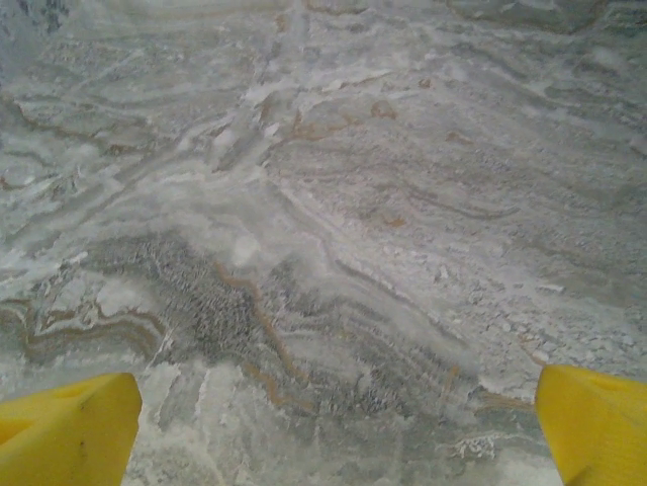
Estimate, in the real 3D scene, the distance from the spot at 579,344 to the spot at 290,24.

~252 mm

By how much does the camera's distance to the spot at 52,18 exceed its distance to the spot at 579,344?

My estimate is 156 mm.

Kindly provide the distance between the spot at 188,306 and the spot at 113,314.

About 30 mm apart.

